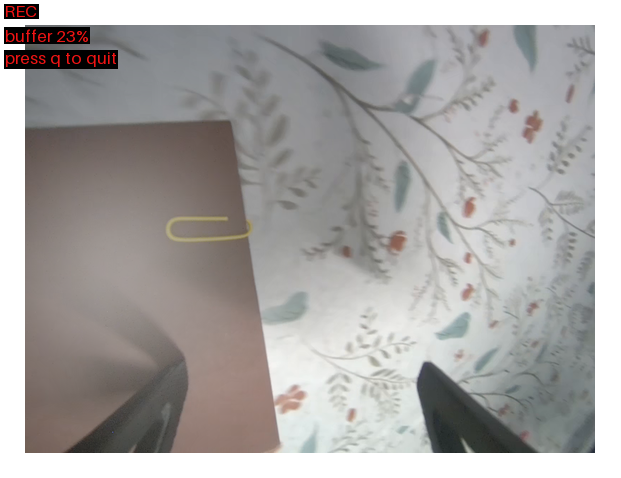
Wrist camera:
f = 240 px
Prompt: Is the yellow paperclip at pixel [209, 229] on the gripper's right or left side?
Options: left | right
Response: left

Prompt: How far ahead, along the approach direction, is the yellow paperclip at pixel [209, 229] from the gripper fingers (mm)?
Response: 18 mm

